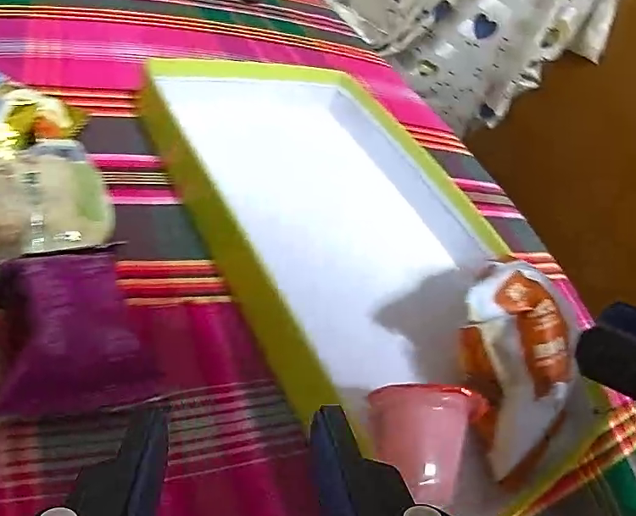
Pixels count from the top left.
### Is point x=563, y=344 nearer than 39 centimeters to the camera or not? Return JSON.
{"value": true}

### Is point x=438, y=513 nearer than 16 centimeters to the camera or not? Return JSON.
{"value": true}

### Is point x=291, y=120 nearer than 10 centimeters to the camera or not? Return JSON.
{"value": false}

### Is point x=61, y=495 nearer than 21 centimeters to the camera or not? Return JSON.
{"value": true}

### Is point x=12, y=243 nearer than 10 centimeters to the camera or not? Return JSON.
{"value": false}

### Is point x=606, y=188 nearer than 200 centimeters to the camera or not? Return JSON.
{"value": true}

